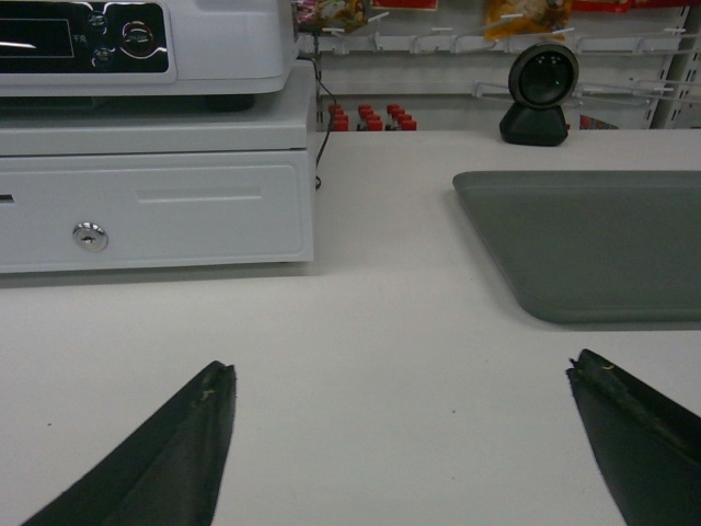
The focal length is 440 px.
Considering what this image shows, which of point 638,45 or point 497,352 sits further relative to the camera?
point 638,45

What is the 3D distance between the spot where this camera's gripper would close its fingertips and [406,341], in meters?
0.17

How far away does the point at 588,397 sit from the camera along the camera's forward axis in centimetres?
9.4

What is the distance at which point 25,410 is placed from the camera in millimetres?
222

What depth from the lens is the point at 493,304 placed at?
0.991 feet

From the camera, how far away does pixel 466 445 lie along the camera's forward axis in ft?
0.67

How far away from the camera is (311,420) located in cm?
21.7

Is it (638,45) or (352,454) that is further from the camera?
(638,45)

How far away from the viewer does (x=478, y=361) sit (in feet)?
0.83

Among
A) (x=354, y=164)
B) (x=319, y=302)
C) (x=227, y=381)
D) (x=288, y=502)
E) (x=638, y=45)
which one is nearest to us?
(x=227, y=381)

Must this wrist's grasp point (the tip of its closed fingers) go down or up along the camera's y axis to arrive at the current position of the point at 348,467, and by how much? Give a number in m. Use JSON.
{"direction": "down", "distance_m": 0.065}

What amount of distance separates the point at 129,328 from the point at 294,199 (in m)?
0.13

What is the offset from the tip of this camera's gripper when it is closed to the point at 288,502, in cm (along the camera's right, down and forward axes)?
(-3.6, 7.3, 8.0)

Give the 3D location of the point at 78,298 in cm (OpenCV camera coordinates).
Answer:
(-19.1, 2.0, 30.4)

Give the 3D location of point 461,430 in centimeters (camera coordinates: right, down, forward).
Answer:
(5.1, 7.8, 21.2)

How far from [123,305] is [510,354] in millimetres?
253

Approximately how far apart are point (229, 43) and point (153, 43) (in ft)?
0.14

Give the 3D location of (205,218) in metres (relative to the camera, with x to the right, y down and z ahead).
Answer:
(-0.100, -0.034, 0.295)

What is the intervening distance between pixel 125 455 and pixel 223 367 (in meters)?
0.03

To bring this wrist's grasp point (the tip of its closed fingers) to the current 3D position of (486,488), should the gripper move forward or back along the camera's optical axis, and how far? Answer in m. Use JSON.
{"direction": "forward", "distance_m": 0.085}

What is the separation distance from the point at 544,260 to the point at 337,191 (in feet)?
0.78

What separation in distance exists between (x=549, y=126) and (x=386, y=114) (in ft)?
1.94

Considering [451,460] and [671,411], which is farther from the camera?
[451,460]

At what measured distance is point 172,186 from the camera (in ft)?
0.92

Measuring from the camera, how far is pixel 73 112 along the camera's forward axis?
0.29 meters

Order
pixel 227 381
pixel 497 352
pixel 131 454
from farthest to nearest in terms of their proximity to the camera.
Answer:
pixel 497 352 > pixel 227 381 > pixel 131 454

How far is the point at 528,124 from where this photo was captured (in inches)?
25.46
